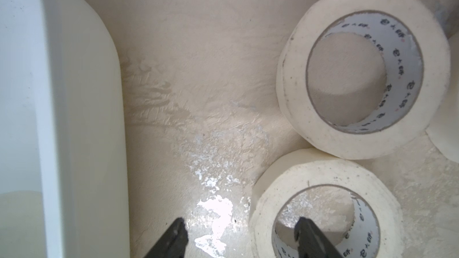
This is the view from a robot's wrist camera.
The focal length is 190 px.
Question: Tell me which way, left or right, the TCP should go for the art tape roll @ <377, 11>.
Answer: right

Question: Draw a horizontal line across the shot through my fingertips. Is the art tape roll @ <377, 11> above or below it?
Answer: above

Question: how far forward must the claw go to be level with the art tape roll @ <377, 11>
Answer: 9.0 cm

